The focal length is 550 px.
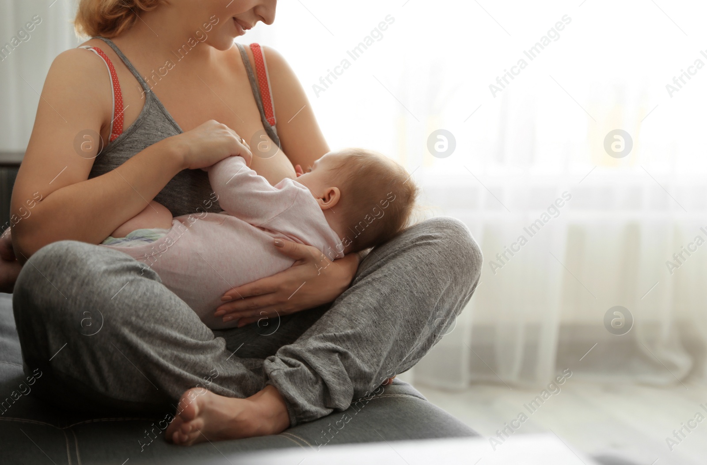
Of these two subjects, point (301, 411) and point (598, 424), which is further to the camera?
point (598, 424)

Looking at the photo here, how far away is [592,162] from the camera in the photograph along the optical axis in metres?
2.08

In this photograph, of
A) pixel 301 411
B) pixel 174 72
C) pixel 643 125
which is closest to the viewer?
pixel 301 411

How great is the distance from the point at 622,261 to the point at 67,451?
205 cm

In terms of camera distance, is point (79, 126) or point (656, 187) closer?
point (79, 126)

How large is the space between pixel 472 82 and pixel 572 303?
0.95 metres

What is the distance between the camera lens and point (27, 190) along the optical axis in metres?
0.82

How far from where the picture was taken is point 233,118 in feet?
3.61

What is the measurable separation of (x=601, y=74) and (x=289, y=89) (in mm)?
1361

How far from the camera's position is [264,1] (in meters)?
1.03

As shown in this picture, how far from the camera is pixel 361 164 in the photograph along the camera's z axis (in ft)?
3.28

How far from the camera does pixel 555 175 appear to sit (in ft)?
6.79

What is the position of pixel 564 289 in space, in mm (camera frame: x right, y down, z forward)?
(829, 225, 2148)

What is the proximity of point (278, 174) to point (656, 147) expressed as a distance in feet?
5.54

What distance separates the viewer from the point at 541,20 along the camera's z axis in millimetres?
1950

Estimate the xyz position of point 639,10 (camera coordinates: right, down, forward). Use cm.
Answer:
(106, -83, 204)

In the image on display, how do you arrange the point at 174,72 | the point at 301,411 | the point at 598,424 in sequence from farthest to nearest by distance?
the point at 598,424 > the point at 174,72 > the point at 301,411

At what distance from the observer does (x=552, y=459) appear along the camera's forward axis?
0.69m

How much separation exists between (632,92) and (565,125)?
286 millimetres

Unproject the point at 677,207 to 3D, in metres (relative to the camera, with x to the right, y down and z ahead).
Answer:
(1.26, -0.10, 2.13)

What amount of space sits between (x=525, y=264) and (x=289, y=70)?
4.07ft

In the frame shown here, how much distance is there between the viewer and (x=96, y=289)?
64 centimetres
